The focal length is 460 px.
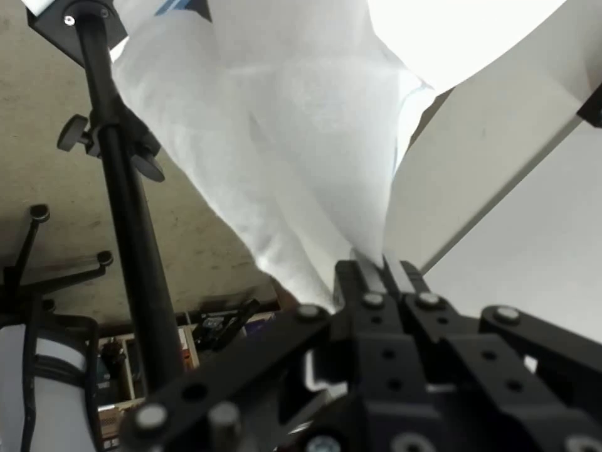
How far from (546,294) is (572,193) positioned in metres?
0.32

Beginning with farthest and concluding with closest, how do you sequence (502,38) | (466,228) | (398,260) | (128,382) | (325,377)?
(128,382)
(466,228)
(502,38)
(398,260)
(325,377)

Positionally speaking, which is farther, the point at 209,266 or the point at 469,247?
the point at 209,266

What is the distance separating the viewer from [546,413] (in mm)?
80

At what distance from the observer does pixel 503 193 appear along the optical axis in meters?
1.47

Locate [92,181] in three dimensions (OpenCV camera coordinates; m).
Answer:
(-0.777, -0.167, 1.688)

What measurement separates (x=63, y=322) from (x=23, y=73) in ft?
3.30

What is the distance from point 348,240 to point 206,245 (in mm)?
2068

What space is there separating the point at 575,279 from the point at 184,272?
165.4 cm

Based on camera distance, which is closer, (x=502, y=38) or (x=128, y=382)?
(x=502, y=38)

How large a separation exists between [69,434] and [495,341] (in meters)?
1.76

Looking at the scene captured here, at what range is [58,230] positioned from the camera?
5.986 feet

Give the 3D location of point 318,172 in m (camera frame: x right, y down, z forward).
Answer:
(0.007, -0.021, 0.180)

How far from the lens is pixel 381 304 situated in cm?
12.7

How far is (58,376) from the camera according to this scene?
1.60 meters

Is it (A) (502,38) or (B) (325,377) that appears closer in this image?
(B) (325,377)

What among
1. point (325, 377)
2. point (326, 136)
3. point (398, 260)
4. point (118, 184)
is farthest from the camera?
point (118, 184)

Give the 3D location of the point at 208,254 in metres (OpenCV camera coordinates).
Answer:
(-0.454, 0.140, 2.238)

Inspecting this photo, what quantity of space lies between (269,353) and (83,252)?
2094 mm

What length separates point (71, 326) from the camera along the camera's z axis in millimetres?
1858

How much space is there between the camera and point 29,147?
4.870ft

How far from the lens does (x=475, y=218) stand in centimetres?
156.5

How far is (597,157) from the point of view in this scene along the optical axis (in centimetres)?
125.6
